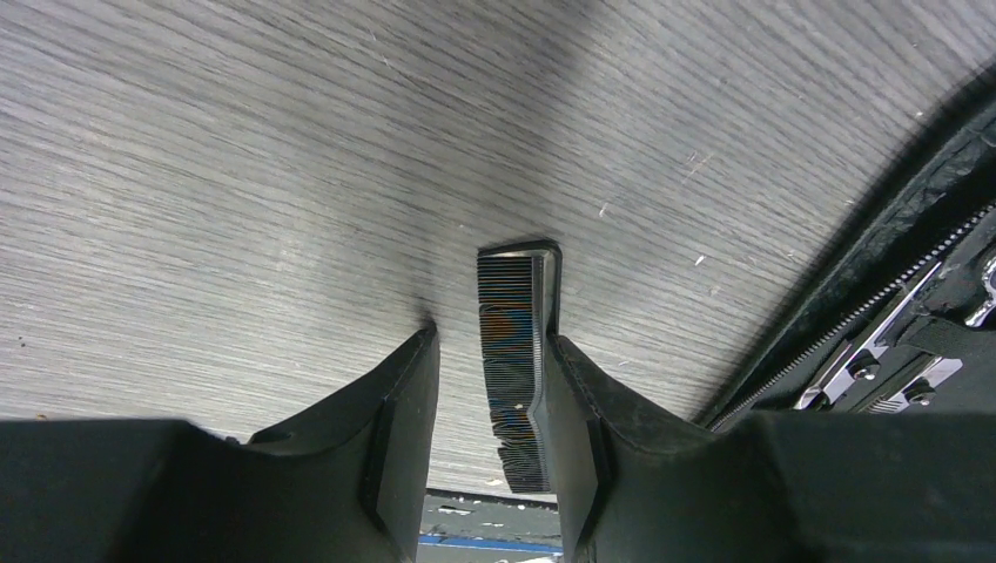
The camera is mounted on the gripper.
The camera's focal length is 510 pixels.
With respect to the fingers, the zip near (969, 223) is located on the right.
